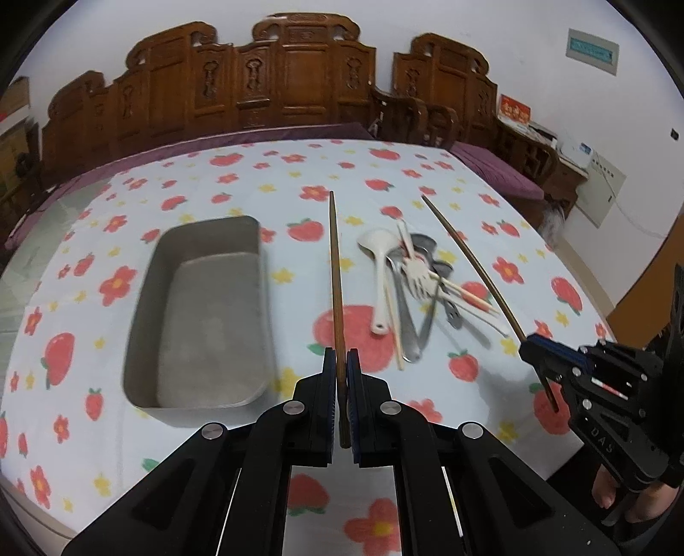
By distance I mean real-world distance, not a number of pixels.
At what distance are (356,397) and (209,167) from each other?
1.907ft

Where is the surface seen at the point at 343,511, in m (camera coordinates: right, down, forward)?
(0.002, 0.165, 0.146)

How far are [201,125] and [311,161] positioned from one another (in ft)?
3.036

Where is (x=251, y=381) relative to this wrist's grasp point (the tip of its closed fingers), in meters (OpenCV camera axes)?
(-0.078, 0.044, 0.079)

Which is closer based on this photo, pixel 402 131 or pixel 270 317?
pixel 270 317

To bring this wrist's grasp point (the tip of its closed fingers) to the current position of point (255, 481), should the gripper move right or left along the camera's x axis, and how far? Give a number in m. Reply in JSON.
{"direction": "left", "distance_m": 0.021}

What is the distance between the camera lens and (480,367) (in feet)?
0.774

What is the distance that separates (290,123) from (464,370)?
1268 millimetres

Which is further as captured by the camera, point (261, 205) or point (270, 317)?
point (261, 205)

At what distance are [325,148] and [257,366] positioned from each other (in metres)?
0.545

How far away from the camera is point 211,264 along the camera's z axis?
0.949 ft

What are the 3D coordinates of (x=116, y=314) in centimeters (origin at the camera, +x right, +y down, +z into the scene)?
(-27.1, 2.8, 22.9)

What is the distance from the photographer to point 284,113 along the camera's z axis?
1.028 metres

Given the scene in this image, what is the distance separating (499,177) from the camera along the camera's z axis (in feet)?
2.853

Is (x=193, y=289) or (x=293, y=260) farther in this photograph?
(x=293, y=260)

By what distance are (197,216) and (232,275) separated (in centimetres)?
16.0

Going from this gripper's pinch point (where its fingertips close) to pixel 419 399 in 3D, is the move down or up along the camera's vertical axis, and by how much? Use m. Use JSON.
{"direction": "down", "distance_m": 0.061}

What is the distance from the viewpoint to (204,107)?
0.910 metres

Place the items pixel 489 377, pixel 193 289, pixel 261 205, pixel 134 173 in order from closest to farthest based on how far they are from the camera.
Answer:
pixel 489 377 < pixel 193 289 < pixel 261 205 < pixel 134 173

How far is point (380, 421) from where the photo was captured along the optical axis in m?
0.075

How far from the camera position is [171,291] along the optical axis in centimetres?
25.9

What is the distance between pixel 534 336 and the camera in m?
0.152

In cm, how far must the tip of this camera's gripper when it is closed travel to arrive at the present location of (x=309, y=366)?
10.4

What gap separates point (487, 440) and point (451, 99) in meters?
1.634

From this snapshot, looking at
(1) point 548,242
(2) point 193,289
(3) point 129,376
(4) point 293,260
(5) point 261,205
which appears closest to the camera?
(3) point 129,376

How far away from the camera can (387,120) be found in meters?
0.919

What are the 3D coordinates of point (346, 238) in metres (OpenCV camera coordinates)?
(0.006, -0.070, 0.346)
